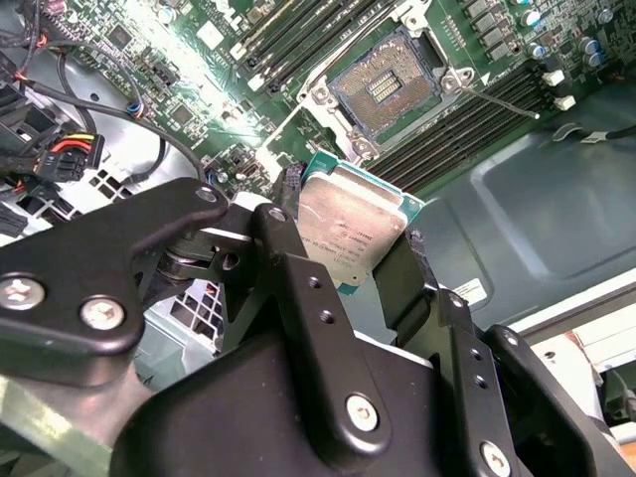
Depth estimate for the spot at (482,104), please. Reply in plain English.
Maybe 26.8cm.
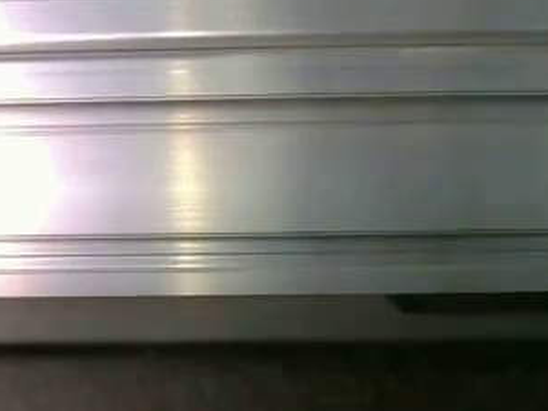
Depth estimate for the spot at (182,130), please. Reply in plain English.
Maybe 24.3cm.
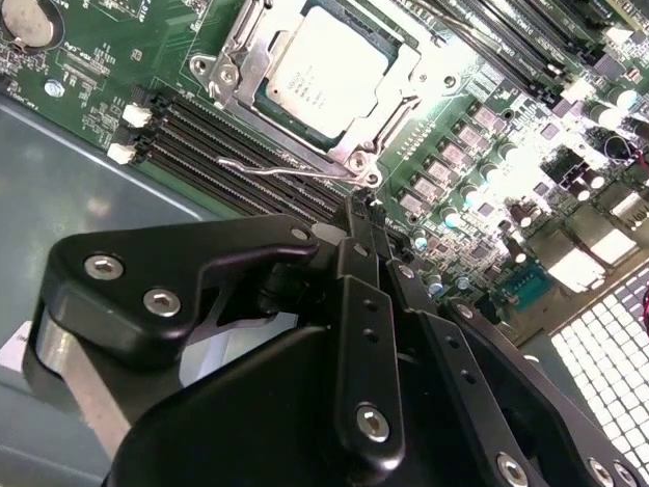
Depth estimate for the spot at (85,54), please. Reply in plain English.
Maybe 17.9cm.
